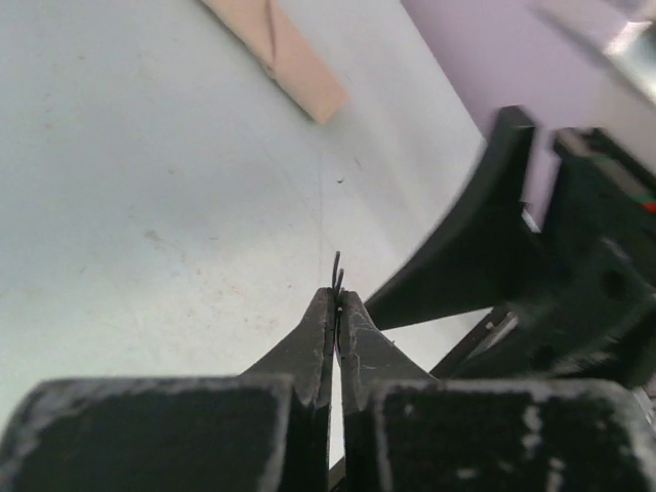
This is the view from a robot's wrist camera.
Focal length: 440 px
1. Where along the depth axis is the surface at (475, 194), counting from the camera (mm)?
187
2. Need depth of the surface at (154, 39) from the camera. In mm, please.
480
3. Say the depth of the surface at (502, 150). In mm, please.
172
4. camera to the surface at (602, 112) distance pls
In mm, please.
150
